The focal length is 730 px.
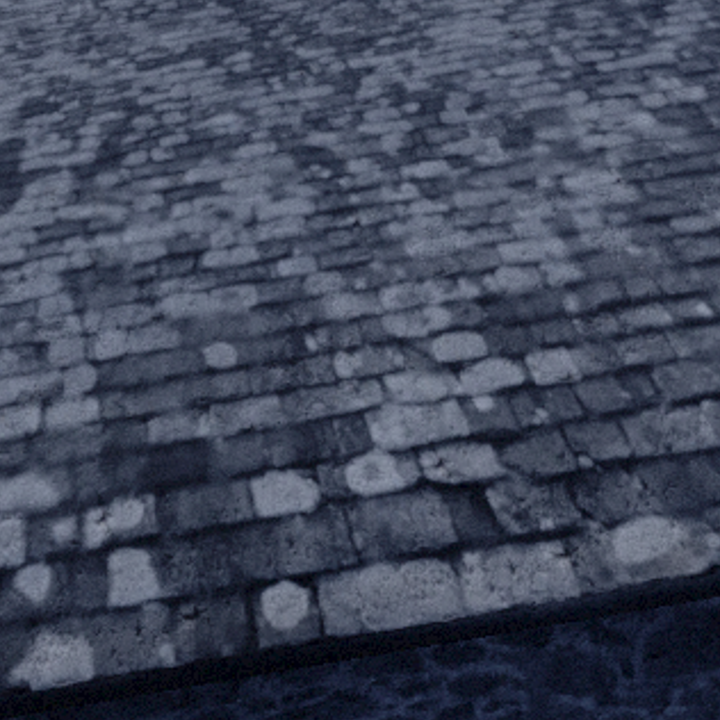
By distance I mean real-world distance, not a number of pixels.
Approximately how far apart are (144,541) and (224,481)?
55 cm

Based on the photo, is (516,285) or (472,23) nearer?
(516,285)

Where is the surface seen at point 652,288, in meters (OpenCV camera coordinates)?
(1.80, -0.48, 5.11)

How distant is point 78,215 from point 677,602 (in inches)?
176

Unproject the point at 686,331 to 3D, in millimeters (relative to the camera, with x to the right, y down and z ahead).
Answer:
(1921, -192, 4934)

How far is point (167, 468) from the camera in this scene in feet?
13.5

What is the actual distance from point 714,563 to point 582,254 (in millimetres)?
2088

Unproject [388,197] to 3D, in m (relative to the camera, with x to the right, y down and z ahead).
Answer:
(0.17, -1.21, 5.45)

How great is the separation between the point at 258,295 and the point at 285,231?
612 millimetres

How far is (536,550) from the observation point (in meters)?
4.05

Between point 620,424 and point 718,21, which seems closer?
point 620,424

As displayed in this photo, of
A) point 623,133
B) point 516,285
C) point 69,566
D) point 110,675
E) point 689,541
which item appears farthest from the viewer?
point 623,133

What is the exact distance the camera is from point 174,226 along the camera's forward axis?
5168mm

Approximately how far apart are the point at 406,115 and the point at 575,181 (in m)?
1.39

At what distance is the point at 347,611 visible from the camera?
3760 millimetres

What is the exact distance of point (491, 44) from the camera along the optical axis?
6.61 metres

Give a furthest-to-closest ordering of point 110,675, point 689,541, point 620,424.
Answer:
point 620,424
point 689,541
point 110,675

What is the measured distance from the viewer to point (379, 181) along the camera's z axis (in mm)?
5545

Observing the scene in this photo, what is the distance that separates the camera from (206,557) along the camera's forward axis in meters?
3.85

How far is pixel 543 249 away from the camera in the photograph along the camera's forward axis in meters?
5.25

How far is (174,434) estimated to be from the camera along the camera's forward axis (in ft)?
13.9

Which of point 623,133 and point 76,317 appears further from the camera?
point 623,133

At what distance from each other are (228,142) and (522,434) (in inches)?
127
